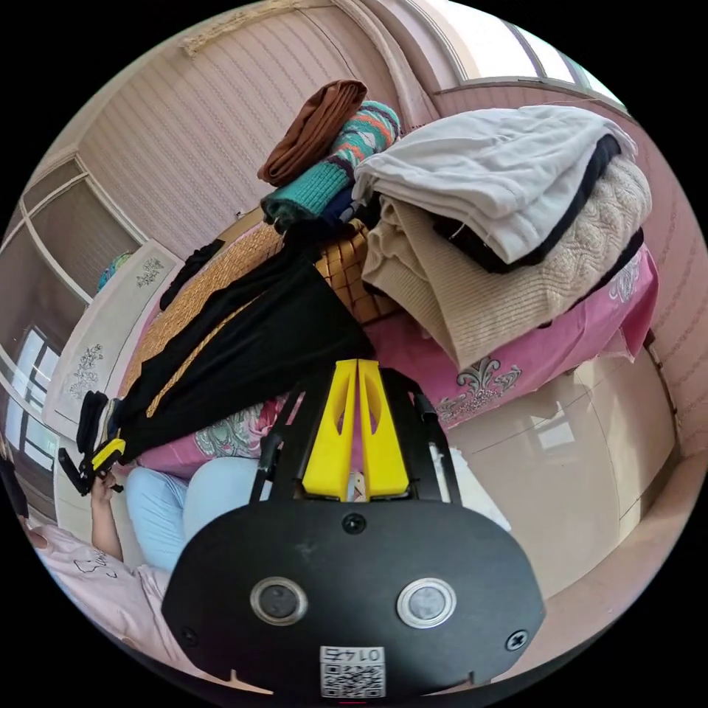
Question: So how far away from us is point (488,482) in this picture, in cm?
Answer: Close to 46.2 centimetres.

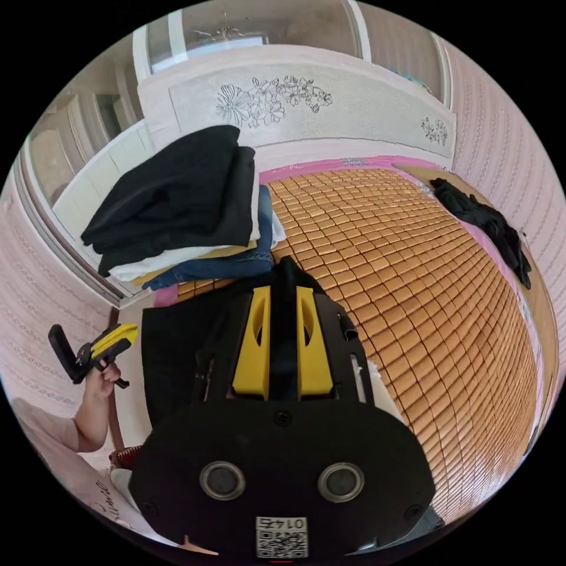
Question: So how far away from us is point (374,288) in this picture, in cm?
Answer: Close to 24.3 centimetres.

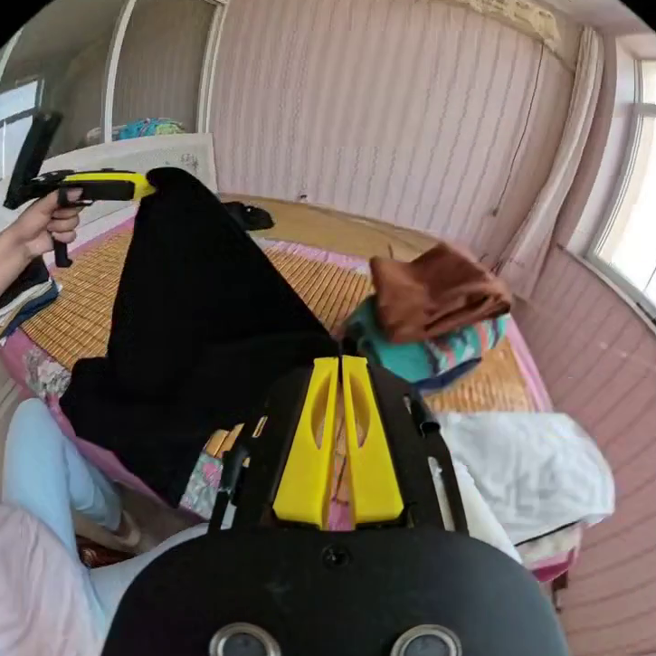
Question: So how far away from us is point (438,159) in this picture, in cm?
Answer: Close to 139.3 centimetres.

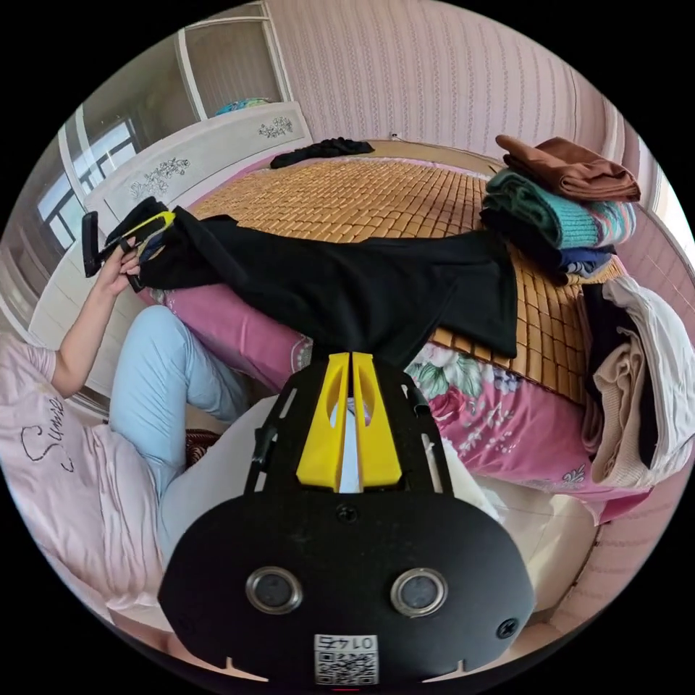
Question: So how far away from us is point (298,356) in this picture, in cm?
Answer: Close to 23.6 centimetres.

